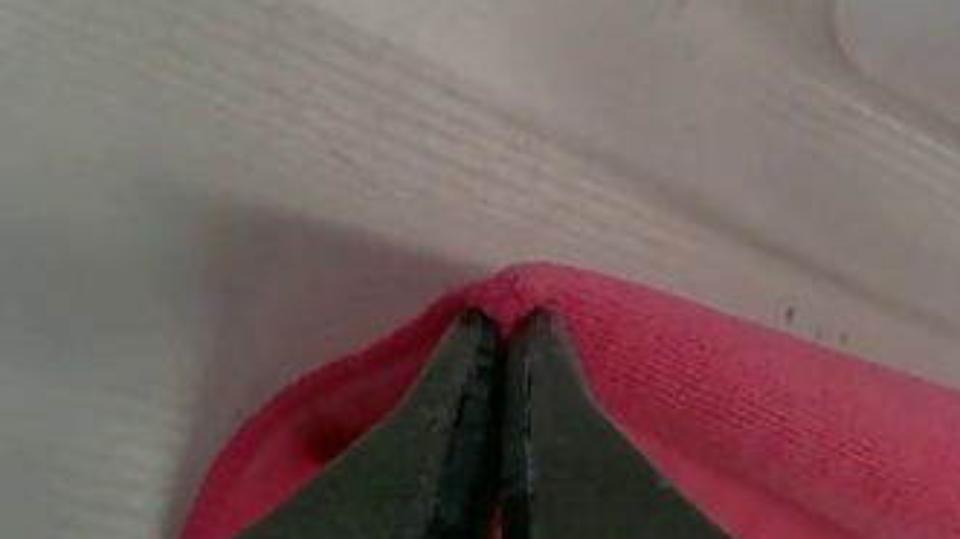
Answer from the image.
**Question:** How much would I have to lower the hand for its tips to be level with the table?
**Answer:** approx. 9.3 centimeters

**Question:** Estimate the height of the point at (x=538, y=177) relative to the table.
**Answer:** approx. 0.0 centimeters

